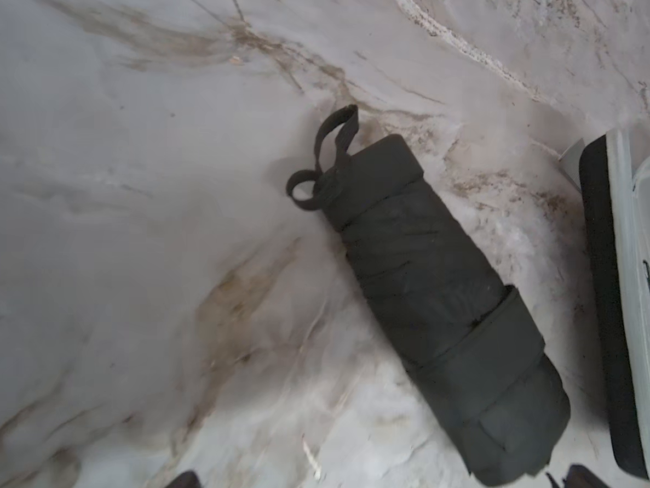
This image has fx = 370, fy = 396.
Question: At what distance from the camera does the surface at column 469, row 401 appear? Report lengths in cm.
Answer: Around 14.4 cm.

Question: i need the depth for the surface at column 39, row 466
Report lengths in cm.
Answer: Around 14.5 cm.

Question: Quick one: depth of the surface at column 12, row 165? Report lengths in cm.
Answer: Around 17.0 cm.

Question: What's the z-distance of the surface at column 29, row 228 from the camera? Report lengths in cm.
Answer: Around 16.5 cm.

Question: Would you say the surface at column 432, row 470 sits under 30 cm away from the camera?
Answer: Yes.

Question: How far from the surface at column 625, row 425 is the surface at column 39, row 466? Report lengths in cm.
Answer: Around 25.7 cm.

